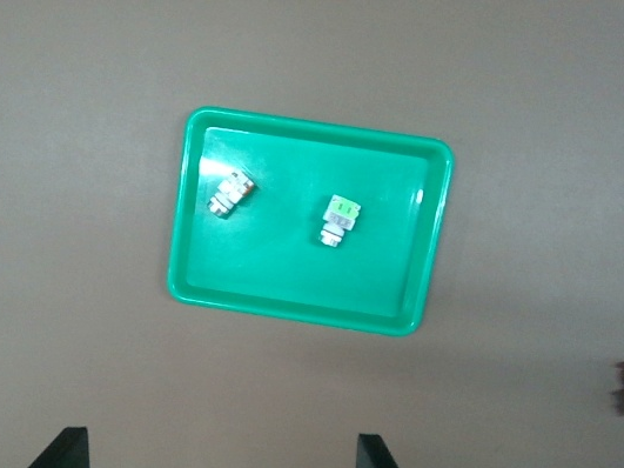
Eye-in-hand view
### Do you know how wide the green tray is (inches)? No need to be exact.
13 inches

